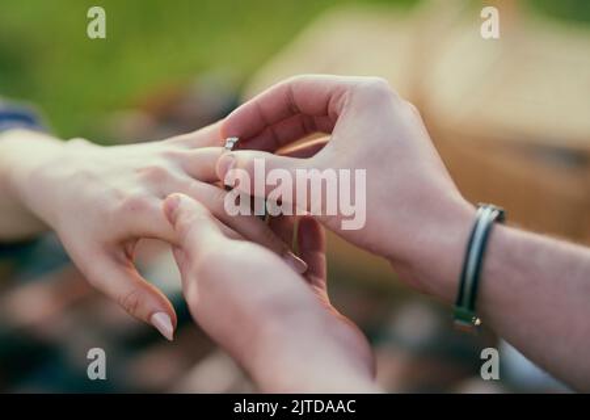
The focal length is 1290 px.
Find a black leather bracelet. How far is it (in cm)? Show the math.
Position in the image: (475, 267)
Endpoints: (460, 328), (488, 205)
Span in pixels = √((488 - 460)² + (328 - 205)²) = 126 px
Real span ≈ 6.3 cm
Distance = focal length · real span / span in pixels = 1290 · 6.3 / 126 = 64.5 cm
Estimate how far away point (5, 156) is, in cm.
84.3
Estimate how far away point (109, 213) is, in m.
0.731
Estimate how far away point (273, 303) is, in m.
0.608
